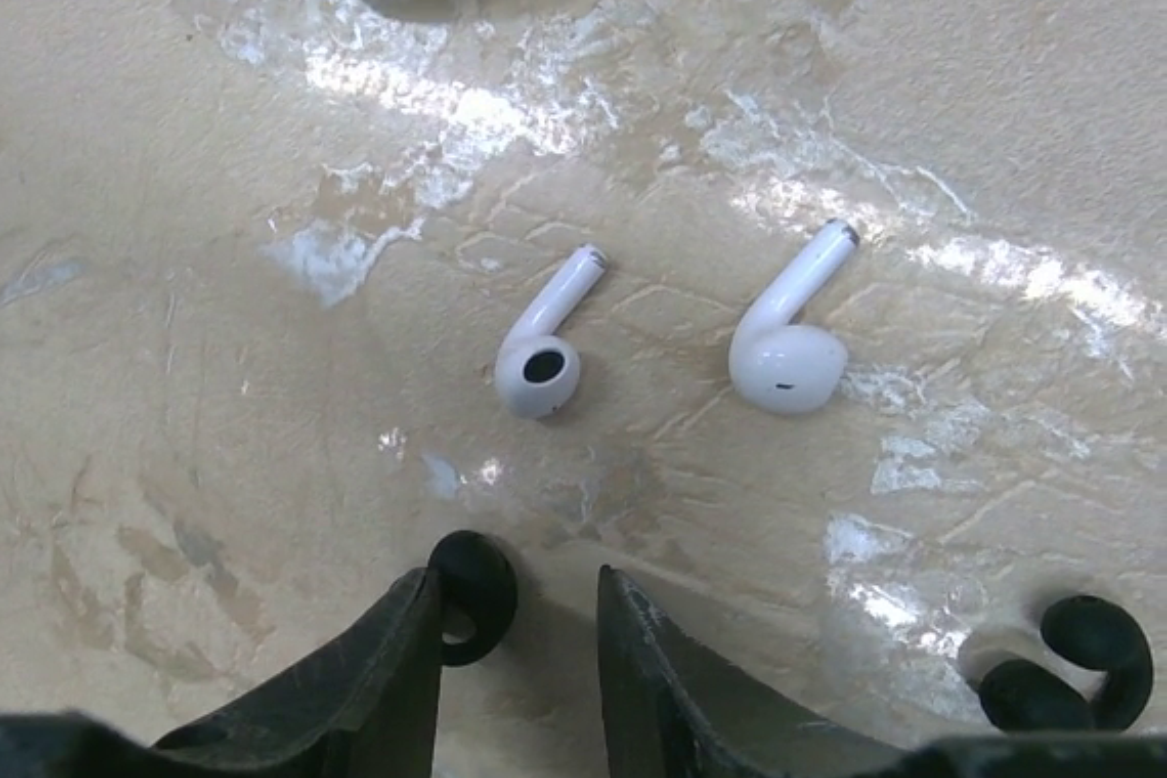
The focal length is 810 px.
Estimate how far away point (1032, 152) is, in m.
0.122
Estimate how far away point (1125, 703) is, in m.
0.128
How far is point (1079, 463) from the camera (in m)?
0.128
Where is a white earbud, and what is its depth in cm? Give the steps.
Position in the image: (787, 365)
Edges: (782, 413), (798, 254)
Span in pixels = √((798 - 782)² + (413 - 254)²) = 160 px
Real span ≈ 2.6 cm
Depth = focal length · real span / span in pixels = 810 · 2.6 / 160 = 13.2 cm
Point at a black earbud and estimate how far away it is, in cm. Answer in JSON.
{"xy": [1092, 631], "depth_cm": 12.3}
